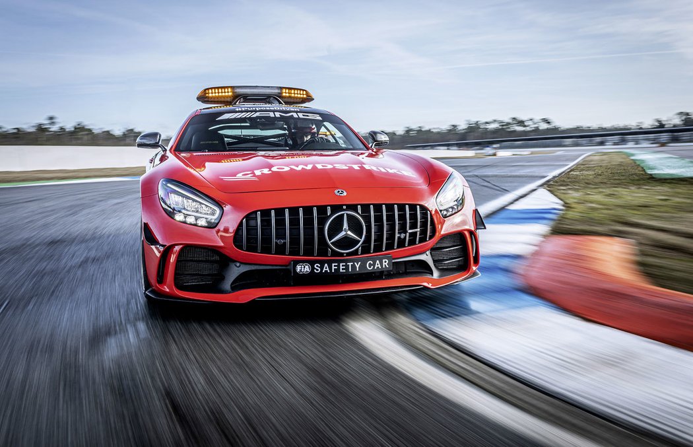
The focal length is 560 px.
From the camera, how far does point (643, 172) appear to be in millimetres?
11703

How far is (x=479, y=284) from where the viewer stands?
3506mm

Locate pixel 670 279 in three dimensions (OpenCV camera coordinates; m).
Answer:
(2.04, 0.35, 3.50)

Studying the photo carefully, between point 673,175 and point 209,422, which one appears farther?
point 673,175

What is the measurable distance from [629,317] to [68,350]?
267 cm

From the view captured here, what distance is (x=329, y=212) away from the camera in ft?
9.23

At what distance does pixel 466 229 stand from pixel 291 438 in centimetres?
184

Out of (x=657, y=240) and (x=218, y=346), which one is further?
(x=657, y=240)

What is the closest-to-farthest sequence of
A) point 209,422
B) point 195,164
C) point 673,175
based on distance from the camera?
point 209,422 < point 195,164 < point 673,175

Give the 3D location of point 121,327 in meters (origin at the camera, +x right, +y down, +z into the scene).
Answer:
(-1.15, 0.53, 2.82)

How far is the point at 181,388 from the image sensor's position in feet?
6.86

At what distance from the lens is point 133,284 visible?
12.1 ft

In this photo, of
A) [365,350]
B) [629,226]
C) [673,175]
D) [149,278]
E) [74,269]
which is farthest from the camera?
[673,175]

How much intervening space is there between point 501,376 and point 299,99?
5092mm

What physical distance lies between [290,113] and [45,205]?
230 inches

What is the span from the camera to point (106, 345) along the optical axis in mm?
2555

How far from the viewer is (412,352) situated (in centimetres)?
242

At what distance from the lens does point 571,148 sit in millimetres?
39938

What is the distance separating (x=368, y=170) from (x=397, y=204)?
0.41m

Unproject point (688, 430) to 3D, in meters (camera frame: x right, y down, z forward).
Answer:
(1.07, 0.65, 1.75)

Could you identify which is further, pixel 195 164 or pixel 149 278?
pixel 195 164

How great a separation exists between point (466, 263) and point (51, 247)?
387 centimetres

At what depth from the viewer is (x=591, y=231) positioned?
515 cm
